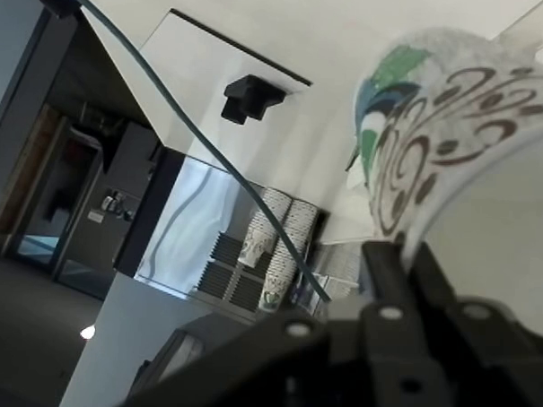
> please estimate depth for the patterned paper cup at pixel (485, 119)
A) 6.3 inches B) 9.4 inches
A
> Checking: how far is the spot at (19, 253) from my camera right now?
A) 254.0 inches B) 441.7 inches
A
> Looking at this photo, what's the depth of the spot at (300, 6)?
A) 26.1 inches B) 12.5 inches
A
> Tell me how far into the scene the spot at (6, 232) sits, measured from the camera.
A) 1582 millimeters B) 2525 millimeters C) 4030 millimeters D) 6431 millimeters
D
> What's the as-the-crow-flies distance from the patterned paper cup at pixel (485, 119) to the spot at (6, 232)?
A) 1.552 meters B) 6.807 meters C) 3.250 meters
B
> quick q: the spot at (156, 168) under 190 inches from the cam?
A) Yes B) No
A
